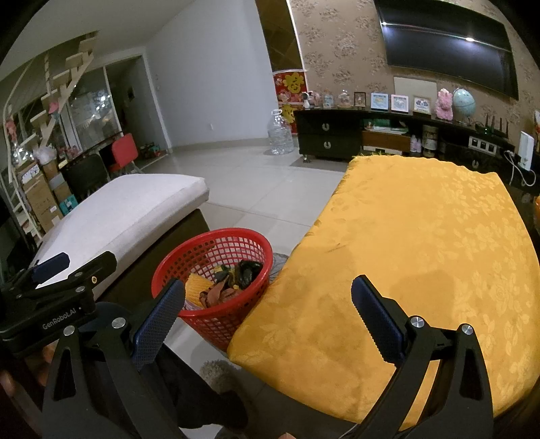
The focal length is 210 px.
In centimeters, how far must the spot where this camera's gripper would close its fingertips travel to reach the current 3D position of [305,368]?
13.4

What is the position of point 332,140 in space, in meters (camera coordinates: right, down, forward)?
(0.466, -0.590, 1.384)

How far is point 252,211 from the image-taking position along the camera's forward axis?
3.952 ft

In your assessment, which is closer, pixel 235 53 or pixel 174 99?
pixel 235 53

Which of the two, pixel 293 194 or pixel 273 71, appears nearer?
pixel 293 194

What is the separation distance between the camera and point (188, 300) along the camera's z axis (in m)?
0.304

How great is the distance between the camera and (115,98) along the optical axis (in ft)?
11.153

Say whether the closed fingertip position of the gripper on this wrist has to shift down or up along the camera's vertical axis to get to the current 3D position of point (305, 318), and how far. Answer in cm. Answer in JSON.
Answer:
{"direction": "down", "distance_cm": 8.0}

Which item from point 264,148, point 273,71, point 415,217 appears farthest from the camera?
point 264,148

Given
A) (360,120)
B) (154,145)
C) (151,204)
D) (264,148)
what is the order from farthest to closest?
1. (154,145)
2. (264,148)
3. (360,120)
4. (151,204)

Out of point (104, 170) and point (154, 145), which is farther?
point (154, 145)

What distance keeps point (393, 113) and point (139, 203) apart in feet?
4.694

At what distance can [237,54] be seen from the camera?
1695 millimetres

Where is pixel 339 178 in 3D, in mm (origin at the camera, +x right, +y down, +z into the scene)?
(478, -295, 1328)

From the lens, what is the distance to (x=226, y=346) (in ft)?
1.013

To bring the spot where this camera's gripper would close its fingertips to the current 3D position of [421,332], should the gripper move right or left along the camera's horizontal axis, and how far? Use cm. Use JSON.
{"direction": "right", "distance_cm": 5.6}

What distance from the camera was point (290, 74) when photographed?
1.581 metres

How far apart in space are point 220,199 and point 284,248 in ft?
2.312

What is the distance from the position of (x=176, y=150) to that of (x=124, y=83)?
233.6 cm

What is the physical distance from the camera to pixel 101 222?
1.608 ft

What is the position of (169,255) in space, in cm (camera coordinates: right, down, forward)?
(-18.6, 6.1, 35.8)

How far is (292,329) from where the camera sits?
221mm

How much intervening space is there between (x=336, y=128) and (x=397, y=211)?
118.0cm

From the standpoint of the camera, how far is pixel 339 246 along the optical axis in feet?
1.035

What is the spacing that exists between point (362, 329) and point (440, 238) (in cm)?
22.6

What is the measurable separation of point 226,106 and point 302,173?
1.517 meters

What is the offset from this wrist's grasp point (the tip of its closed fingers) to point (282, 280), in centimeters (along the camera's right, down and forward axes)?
(1.8, 4.5, 15.5)
